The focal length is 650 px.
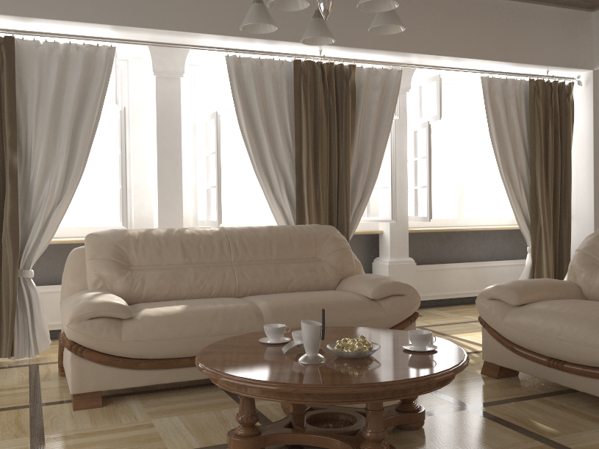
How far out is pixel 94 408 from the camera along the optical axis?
3.35 m

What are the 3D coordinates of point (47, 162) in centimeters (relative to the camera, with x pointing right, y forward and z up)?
(-175, 454, 43)

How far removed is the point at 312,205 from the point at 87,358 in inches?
91.8

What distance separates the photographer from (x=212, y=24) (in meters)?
4.78

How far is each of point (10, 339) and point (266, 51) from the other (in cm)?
278

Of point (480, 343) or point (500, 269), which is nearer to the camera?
point (480, 343)

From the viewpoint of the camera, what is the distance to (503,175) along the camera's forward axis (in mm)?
6069

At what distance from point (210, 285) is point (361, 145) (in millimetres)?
2074

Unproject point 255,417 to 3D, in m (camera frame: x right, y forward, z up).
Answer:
(-0.18, 2.67, -0.79)

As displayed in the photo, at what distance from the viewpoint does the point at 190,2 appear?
4715 millimetres

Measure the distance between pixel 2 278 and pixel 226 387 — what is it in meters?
2.56

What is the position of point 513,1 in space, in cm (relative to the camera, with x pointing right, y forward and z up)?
(192, 584, 200)

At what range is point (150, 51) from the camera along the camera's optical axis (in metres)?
5.09

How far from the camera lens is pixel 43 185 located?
4564mm

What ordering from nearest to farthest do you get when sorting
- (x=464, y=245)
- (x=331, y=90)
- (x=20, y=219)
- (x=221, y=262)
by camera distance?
(x=221, y=262), (x=20, y=219), (x=331, y=90), (x=464, y=245)

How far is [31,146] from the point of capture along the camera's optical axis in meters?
4.50

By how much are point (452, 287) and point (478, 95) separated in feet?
6.87

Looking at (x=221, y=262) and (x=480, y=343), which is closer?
(x=221, y=262)

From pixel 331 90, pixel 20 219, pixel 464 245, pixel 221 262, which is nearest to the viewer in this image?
pixel 221 262

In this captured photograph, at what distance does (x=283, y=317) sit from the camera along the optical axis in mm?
3729

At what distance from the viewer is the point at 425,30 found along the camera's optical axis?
216 inches

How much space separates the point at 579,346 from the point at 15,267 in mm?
3503

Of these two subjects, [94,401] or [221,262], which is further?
[221,262]
